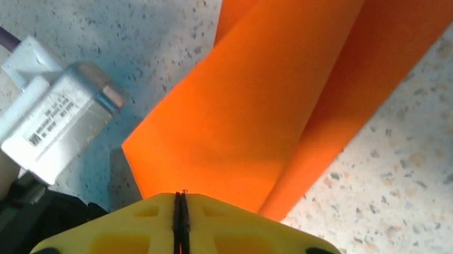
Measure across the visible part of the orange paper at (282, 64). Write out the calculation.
Actual span: about 6.8 cm
Opposite edges: (221, 13), (358, 128)
Span in the image = sqrt((358 - 221)^2 + (128 - 13)^2) = 179 px
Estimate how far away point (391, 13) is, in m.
0.11
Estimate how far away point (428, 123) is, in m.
0.11
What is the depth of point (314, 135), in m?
0.12
